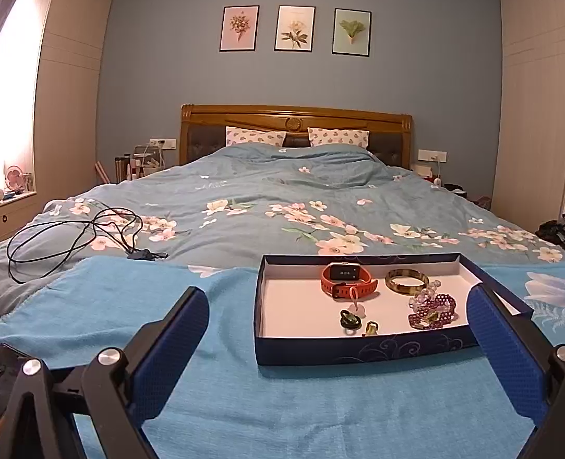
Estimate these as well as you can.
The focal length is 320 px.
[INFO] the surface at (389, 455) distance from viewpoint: 17.2 cm.
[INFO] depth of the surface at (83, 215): 91.3 cm.
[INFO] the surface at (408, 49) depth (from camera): 212.3 cm.
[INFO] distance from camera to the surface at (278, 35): 218.6 cm.
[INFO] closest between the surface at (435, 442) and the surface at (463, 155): The surface at (435, 442).
